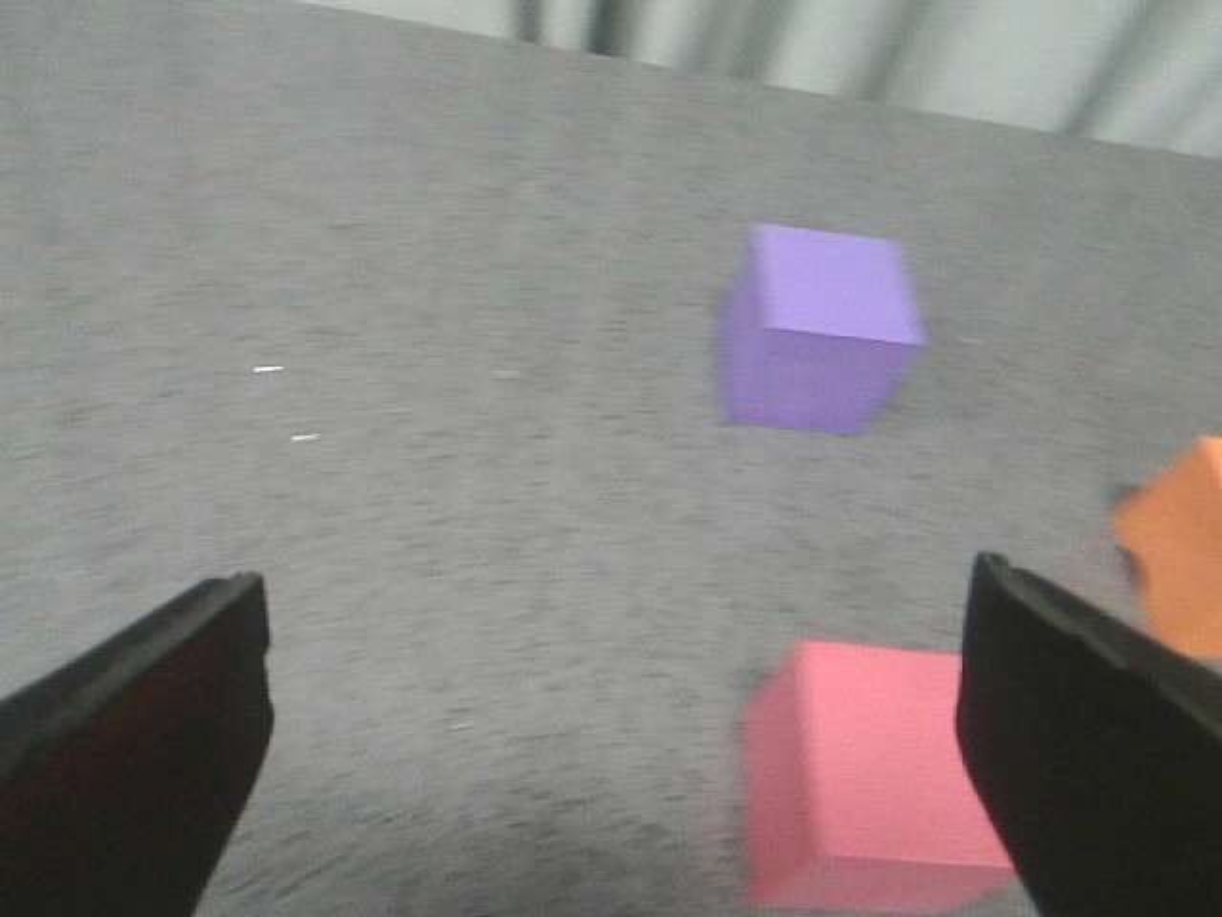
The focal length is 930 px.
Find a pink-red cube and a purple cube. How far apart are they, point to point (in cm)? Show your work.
Pink-red cube: at (867, 820), depth ≈ 24.6 cm
Purple cube: at (821, 319), depth ≈ 35.9 cm
Offset across the image ≈ 14.3 cm
Depth offset = 35.9 - 24.6 = 11.3 cm
Total distance = √(offset across the image² + depth offset²) = √(14.3² + 11.3²) = 18.2 cm
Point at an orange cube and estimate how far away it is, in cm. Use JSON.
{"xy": [1169, 524], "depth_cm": 37.0}
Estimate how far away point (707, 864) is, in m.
0.289
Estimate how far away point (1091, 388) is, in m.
0.449
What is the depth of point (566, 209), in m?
0.467
